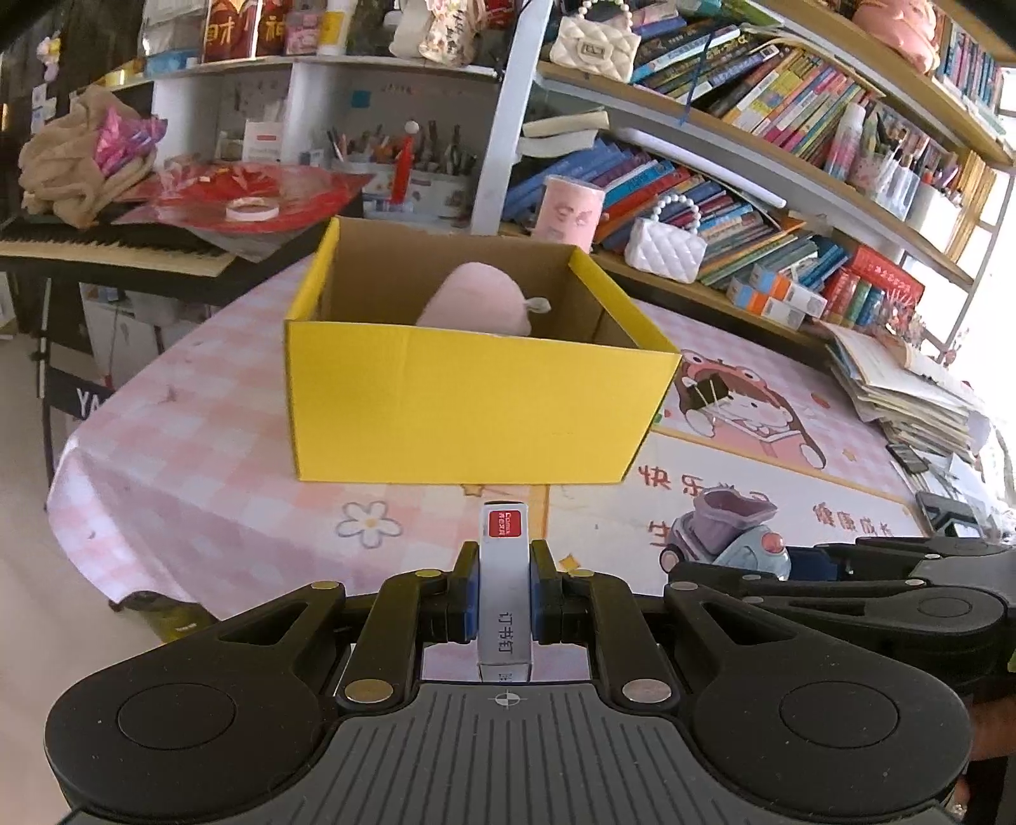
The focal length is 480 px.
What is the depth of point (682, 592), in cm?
9.0
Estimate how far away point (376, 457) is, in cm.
29.0
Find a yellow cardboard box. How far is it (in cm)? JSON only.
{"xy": [470, 407], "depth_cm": 27.8}
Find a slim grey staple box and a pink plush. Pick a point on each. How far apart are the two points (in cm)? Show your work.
Slim grey staple box: pixel (503, 584), depth ≈ 12.2 cm
Pink plush: pixel (477, 302), depth ≈ 36.3 cm
Difference in the image plane ≈ 14.8 cm
Depth difference = 36.3 - 12.2 = 24.1 cm
Total distance = √(difference in the image plane² + depth difference²) = √(14.8² + 24.1²) = 28.3 cm
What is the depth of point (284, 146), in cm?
68.5
